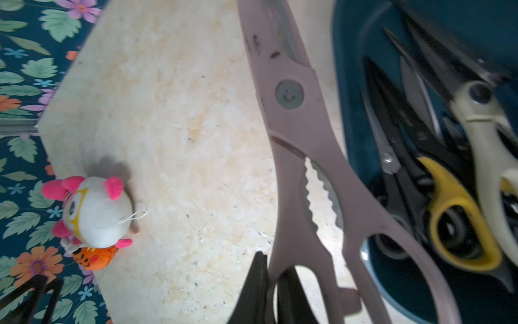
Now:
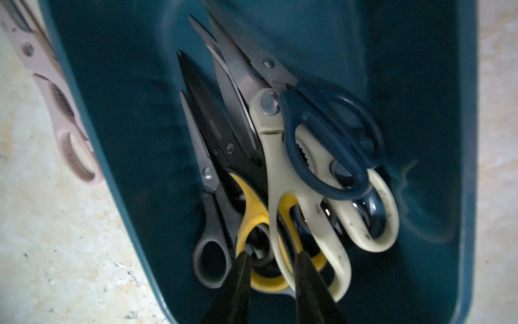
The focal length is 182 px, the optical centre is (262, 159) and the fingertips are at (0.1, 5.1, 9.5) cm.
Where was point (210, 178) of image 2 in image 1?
[390, 162]
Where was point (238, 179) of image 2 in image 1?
[431, 162]
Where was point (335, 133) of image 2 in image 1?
out of view
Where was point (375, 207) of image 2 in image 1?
out of view
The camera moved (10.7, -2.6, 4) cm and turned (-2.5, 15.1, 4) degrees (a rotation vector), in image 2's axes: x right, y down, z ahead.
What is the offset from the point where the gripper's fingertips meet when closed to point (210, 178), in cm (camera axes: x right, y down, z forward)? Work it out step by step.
Same point in image 1: (390, 162)
Lens distortion: small
Corrected for the turn = (390, 162) rotated by (2.5, -15.1, -4) degrees = (328, 148)
Disparity in x = 328 − 210 = 118 px
Pixels from centre = 328 − 262 = 66 px
Depth = (focal length × move right − pixels from centre × move ahead) / disparity = (182 × 10.7 − 66 × 4) / 118 = (1947.4 − 264) / 118 = 1683.4 / 118 = 14.3 cm
Right of the camera = (x − centre x) × depth / focal length = (210 − 262) × 14.3 / 182 = -4.1 cm
Down from the camera = (y − centre y) × depth / focal length = (178 − 159) × 14.3 / 182 = 1.5 cm
Offset = (right, down, depth) − fingertips = (-4.1, 1.5, 14.3) − (0.1, 5.1, 9.5) = (-4.2, -3.6, 4.8) cm
Between the fingers? no
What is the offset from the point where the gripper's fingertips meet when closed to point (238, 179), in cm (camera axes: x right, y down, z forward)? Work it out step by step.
Same point in image 1: (431, 162)
Lens distortion: small
Corrected for the turn = (431, 162) rotated by (2.5, -15.1, -4) degrees = (358, 146)
Disparity in x = 358 − 238 = 120 px
Pixels from centre = 358 − 262 = 96 px
Depth = (focal length × move right − pixels from centre × move ahead) / disparity = (182 × 10.7 − 96 × 4) / 120 = (1947.4 − 384) / 120 = 1563.4 / 120 = 13.0 cm
Right of the camera = (x − centre x) × depth / focal length = (238 − 262) × 13.0 / 182 = -1.7 cm
Down from the camera = (y − centre y) × depth / focal length = (179 − 159) × 13.0 / 182 = 1.4 cm
Offset = (right, down, depth) − fingertips = (-1.7, 1.4, 13.0) − (0.1, 5.1, 9.5) = (-1.8, -3.7, 3.5) cm
Between the fingers? no
